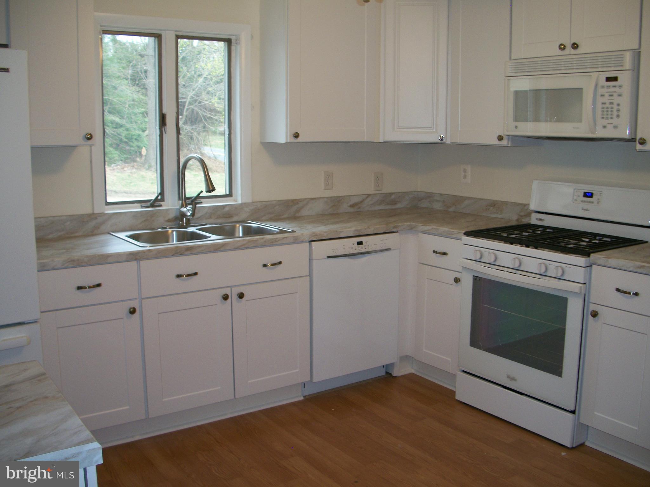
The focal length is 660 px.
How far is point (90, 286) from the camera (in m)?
2.750
